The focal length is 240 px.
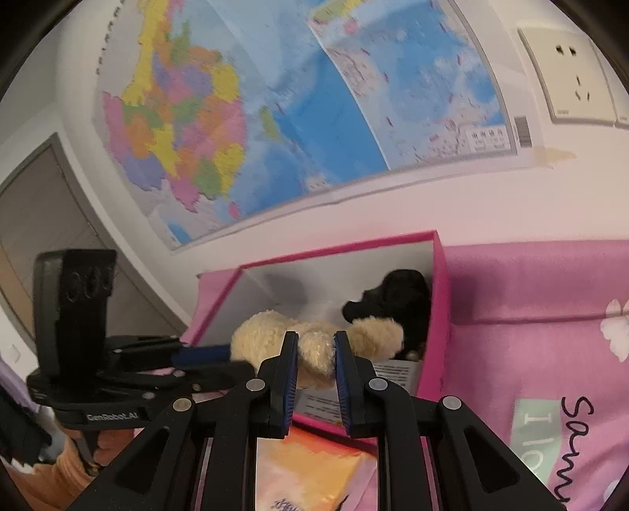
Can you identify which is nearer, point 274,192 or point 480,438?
point 480,438

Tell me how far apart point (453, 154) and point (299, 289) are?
0.260 meters

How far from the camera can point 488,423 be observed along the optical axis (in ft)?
0.442

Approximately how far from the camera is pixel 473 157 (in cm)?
16.4

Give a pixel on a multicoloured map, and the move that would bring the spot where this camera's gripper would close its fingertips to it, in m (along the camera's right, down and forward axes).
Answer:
(236,118), offset (-0.101, -0.233, 0.115)

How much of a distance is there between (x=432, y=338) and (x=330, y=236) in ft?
0.736

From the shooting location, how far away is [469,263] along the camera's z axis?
0.217 metres

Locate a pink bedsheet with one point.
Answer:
(550, 283)

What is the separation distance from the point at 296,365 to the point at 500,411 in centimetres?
18.1

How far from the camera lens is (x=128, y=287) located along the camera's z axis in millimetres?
1122

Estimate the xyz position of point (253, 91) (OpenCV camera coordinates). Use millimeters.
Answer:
(-71, -207, 208)

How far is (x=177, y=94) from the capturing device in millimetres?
243

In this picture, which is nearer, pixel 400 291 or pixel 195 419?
pixel 195 419

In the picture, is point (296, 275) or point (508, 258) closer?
point (508, 258)

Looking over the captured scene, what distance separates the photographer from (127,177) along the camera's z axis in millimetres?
523

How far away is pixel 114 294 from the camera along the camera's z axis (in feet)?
3.449

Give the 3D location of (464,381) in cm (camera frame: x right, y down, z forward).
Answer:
(13.3, 9.4, 17.4)

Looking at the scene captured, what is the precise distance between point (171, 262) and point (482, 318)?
3.096ft

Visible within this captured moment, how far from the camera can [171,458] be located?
0.042 metres
